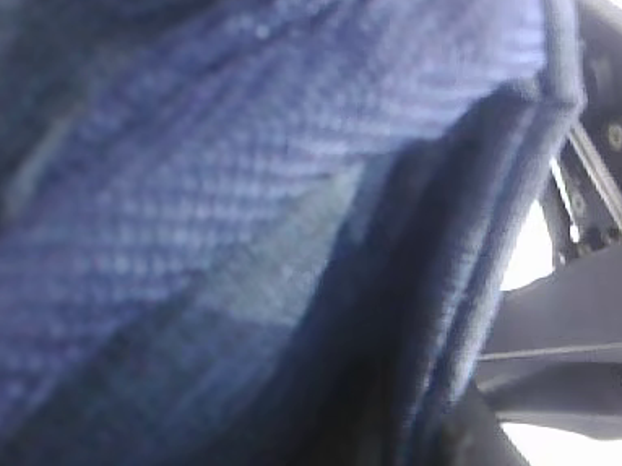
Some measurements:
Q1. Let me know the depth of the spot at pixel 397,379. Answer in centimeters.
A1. ~9.8 cm

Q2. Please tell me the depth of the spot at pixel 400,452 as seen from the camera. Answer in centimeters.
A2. ~9.2 cm

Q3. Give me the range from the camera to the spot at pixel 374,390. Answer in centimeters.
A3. ~10.3 cm

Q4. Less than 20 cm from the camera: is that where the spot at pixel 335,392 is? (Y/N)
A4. Y

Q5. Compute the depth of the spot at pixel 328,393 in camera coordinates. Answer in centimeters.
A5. ~10.2 cm

